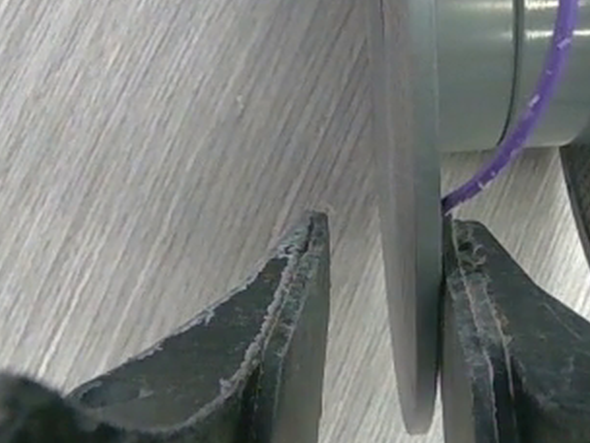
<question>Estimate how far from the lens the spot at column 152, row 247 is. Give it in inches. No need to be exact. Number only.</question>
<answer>11</answer>
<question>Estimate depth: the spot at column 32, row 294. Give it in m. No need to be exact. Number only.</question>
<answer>0.29</answer>
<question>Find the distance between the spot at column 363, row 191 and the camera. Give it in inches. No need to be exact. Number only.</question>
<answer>11</answer>
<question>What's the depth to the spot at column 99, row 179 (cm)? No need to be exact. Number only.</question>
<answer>29</answer>
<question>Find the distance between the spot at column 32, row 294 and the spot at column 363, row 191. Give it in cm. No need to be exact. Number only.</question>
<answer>11</answer>
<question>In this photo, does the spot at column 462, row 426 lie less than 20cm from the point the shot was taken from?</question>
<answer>Yes.</answer>
